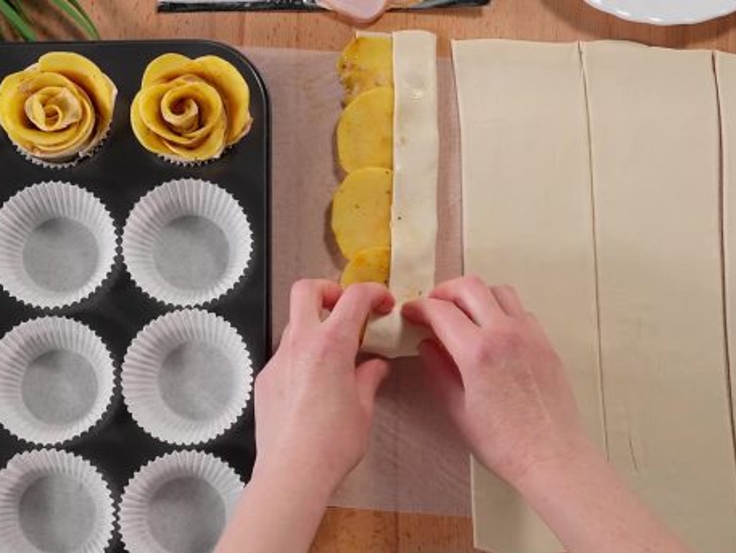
The real-world distance between the baked potato rose pastry at (x=190, y=107) and the rolled pastry dough at (x=664, y=289) is approximately 309 millimeters.
The camera is separated from the black muffin tin by 783 millimeters.
In camera coordinates, the parchment paper has a depth of 824 millimeters.
The rolled pastry dough at (x=664, y=289) has a depth from the camera of 806 millimeters.
Along the camera's viewing axis, the baked potato rose pastry at (x=190, y=107) is 749 millimeters out.
The segment joining the parchment paper at (x=310, y=252) and the surface at (x=292, y=244) has a length of 12 millimeters.
